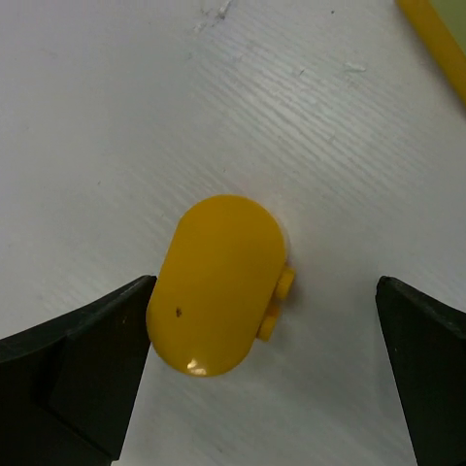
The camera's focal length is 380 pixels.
Tell me the distance from the viewpoint to the orange-yellow rounded brick at (x=216, y=283). (Unit: millimetres) Digits only. 126
Looking at this picture, how long is the orange-yellow rounded brick at (x=216, y=283) (millimetres)? Digits only. 62
Width of the orange-yellow rounded brick at (x=216, y=283) please. (Unit: millimetres) Digits only. 44
